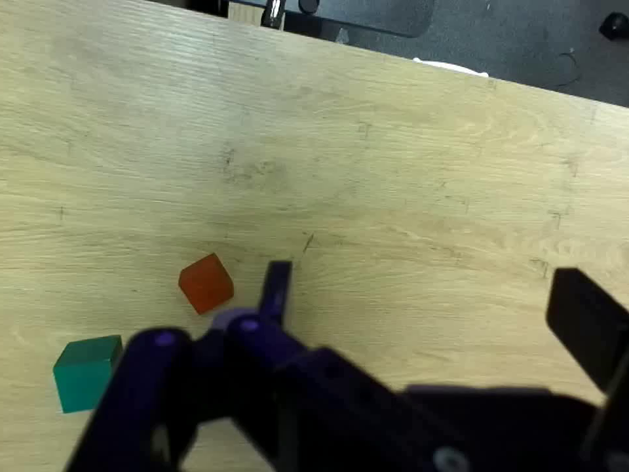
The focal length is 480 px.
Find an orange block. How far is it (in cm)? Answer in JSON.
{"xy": [205, 282], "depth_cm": 49.7}
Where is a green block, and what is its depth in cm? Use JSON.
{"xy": [83, 369], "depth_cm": 45.5}
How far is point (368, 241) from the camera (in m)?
0.54
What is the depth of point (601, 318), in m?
0.13
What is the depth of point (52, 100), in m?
0.42
